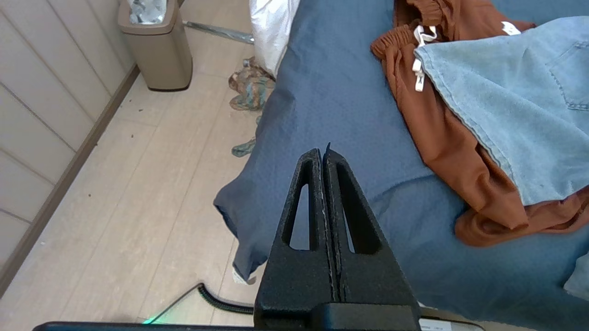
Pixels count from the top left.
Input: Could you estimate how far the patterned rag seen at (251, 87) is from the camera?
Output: Roughly 123.2cm.
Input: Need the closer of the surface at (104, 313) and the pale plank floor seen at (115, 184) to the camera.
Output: The surface at (104, 313).
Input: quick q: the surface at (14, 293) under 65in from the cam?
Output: Yes.
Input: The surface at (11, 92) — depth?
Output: Roughly 90.7cm.
